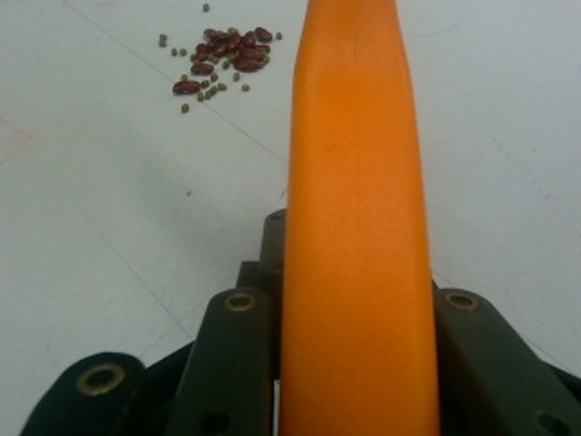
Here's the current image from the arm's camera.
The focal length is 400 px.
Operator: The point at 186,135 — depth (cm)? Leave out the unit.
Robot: 23
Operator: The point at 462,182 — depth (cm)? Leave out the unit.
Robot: 20
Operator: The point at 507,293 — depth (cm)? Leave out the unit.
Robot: 17
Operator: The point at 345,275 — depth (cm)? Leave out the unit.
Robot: 7
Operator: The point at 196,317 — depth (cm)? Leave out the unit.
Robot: 17
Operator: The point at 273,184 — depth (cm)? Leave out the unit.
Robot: 20
